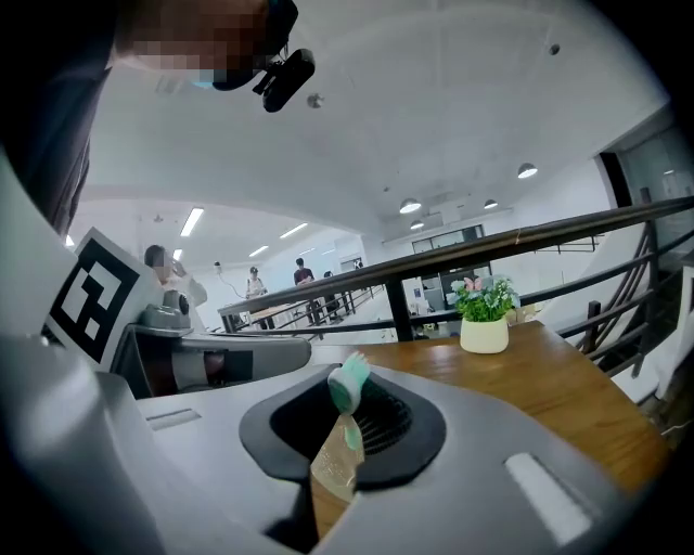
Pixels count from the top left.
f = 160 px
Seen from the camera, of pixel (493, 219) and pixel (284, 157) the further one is pixel (493, 219).
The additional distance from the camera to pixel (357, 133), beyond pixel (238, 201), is 2.4 ft.
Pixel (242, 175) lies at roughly 5.1 ft from the camera.
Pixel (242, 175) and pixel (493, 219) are 25.6 ft apart.
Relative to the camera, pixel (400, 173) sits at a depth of 11.8 ft.
